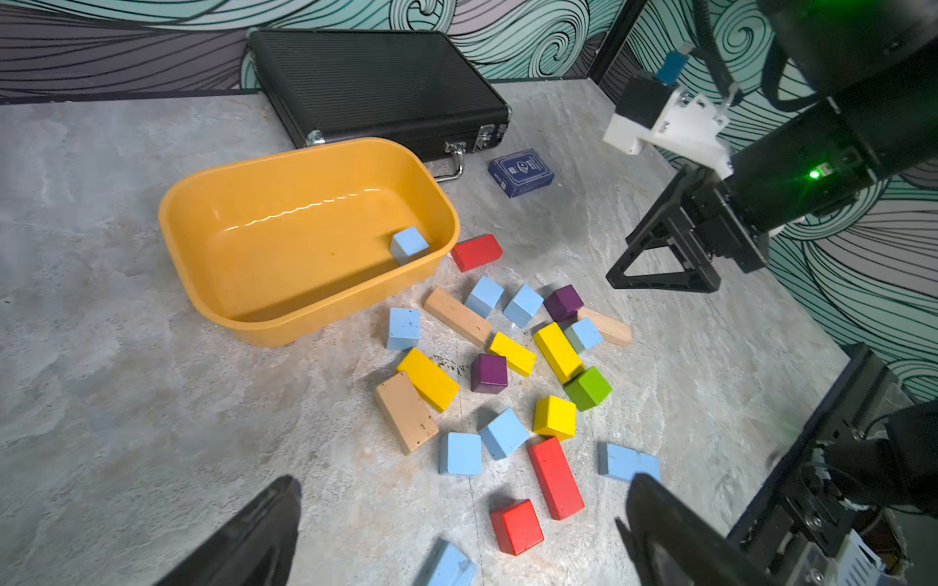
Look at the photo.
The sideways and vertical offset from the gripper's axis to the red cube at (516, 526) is 4 cm to the right and 18 cm down.
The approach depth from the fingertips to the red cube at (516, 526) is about 10 cm.
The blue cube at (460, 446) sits 20 cm from the gripper's fingertips.
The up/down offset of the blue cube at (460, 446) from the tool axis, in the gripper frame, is 14 cm down.
